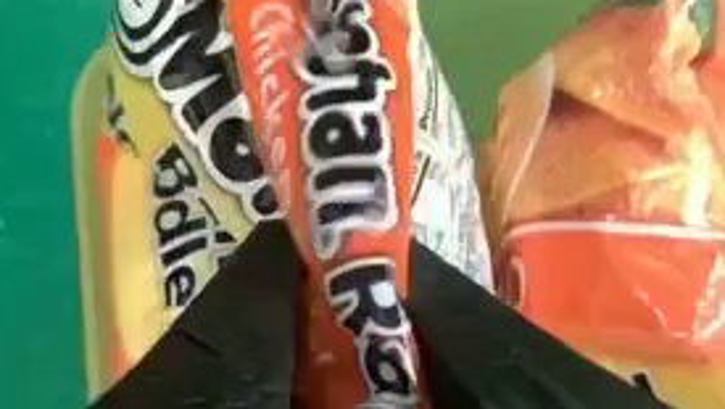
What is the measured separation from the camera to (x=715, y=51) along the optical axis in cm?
14.7

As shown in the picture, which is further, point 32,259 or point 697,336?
point 32,259

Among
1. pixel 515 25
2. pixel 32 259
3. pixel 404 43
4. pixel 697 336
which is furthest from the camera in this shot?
pixel 32 259

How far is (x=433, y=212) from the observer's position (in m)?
0.106

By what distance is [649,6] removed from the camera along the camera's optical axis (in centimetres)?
14.8

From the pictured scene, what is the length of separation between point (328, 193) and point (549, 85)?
6.5cm

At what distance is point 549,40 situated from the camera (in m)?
0.165

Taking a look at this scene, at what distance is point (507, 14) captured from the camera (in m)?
0.166

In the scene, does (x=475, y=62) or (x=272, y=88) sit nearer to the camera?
(x=272, y=88)

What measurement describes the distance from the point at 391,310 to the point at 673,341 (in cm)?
5.8

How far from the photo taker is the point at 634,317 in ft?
0.416

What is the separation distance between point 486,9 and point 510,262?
0.056 metres

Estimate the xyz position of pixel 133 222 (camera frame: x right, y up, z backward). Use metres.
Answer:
(-0.032, -0.003, -0.118)

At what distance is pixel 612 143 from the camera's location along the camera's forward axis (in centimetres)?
13.4

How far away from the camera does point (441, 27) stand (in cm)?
16.8

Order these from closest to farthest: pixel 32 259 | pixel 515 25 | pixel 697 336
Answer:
pixel 697 336, pixel 515 25, pixel 32 259

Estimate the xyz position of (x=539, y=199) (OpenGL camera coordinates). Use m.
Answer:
(0.026, 0.001, -0.134)

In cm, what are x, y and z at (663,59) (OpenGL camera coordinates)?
(4.8, 2.4, -14.1)

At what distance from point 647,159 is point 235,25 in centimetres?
6.6

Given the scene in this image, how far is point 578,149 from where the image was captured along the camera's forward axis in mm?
135

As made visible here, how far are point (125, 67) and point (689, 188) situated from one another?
0.274 feet

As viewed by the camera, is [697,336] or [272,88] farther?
[697,336]
